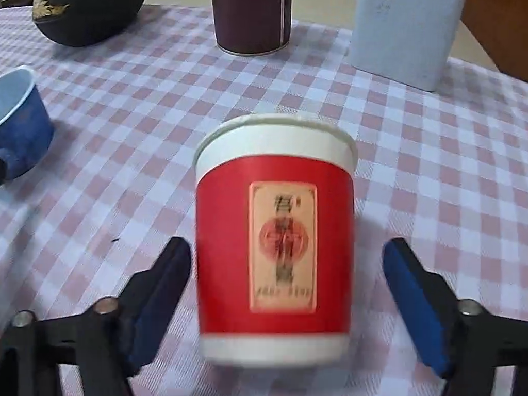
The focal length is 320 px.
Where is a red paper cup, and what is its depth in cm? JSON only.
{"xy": [275, 177], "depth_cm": 10.0}
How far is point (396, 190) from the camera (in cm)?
17.4
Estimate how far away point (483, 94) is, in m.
0.242
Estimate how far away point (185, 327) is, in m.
0.122
